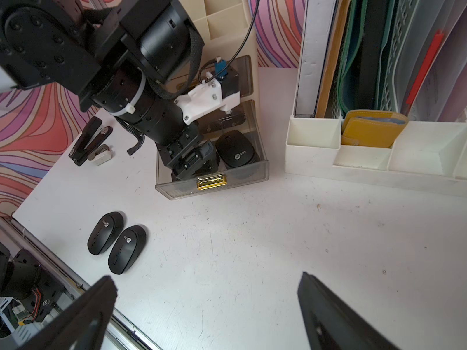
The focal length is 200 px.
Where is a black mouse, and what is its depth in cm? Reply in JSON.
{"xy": [132, 239], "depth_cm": 42.1}
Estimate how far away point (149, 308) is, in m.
0.372
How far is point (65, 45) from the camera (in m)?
0.160
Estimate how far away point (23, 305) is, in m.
0.431
